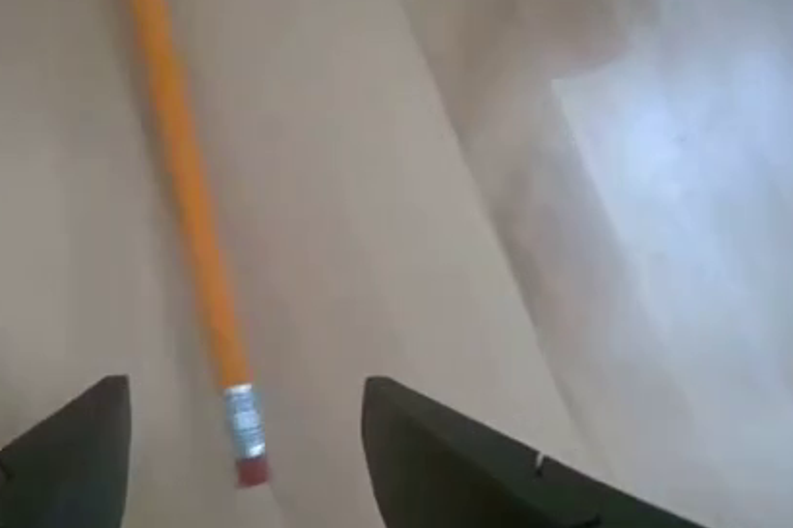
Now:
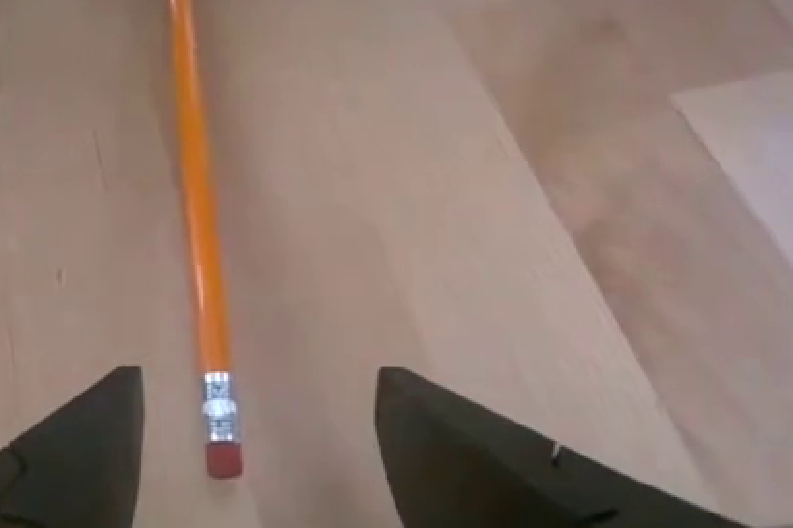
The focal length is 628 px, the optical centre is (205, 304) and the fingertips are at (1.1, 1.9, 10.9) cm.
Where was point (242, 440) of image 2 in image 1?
[266, 451]
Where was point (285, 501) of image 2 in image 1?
[307, 506]
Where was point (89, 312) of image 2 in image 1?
[73, 316]
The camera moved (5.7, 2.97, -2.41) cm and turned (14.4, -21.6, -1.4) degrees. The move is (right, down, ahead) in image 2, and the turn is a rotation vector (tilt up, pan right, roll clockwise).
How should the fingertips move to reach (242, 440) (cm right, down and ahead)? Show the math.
In image 1: (266, 451)
Lens distortion: small
Corrected for the turn = (266, 451) rotated by (-14.4, 21.6, 1.4) degrees = (543, 671)
Parallax in x = 543 - 242 = 301 px
Pixels from centre = 543 - 205 = 338 px
Depth = (focal length * move right - pixels from centre * move ahead) / parallax = (628 * 5.7 - 338 * (-2.41)) / 301 = (3579.6 - (-814.58)) / 301 = 4394.18 / 301 = 14.6 cm
Right of the camera = (x - centre x) * depth / focal length = (242 - 205) * 14.6 / 628 = 0.9 cm
Down from the camera = (y - centre y) * depth / focal length = (440 - 304) * 14.6 / 628 = 3.2 cm
Offset = (right, down, depth) - fingertips = (0.9, 3.2, 14.6) - (1.1, 1.9, 10.9) = (-0.2, 1.3, 3.7) cm
Would closing now pinch that exact spot? no
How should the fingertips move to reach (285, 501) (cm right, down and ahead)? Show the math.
In image 1: (307, 506)
Lens distortion: small
Corrected for the turn = (307, 506) rotated by (-14.4, 21.6, 1.4) degrees = (608, 761)
Parallax in x = 608 - 285 = 323 px
Pixels from centre = 608 - 205 = 403 px
Depth = (focal length * move right - pixels from centre * move ahead) / parallax = (628 * 5.7 - 403 * (-2.41)) / 323 = (3579.6 - (-971.23)) / 323 = 4550.83 / 323 = 14.1 cm
Right of the camera = (x - centre x) * depth / focal length = (285 - 205) * 14.1 / 628 = 1.8 cm
Down from the camera = (y - centre y) * depth / focal length = (501 - 304) * 14.1 / 628 = 4.4 cm
Offset = (right, down, depth) - fingertips = (1.8, 4.4, 14.1) - (1.1, 1.9, 10.9) = (0.7, 2.5, 3.2) cm
Would closing now pinch that exact spot? no
